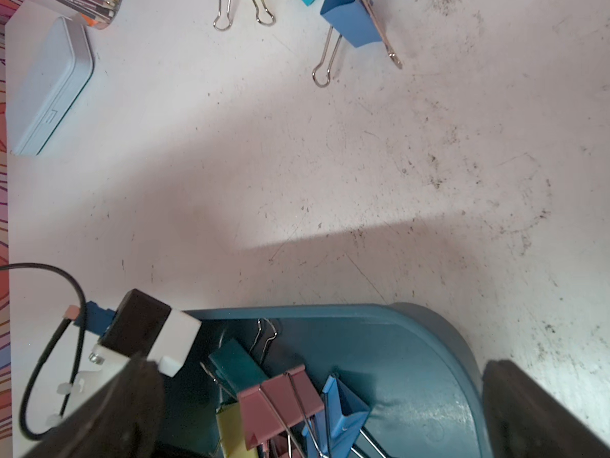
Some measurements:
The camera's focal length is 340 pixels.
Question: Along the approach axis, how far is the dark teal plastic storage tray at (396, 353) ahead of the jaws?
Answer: 3.7 inches

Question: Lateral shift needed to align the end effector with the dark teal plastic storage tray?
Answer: Right by 1.7 inches

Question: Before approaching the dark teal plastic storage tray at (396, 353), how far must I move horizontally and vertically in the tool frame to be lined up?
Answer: Right by 1.7 inches / down by 4.2 inches

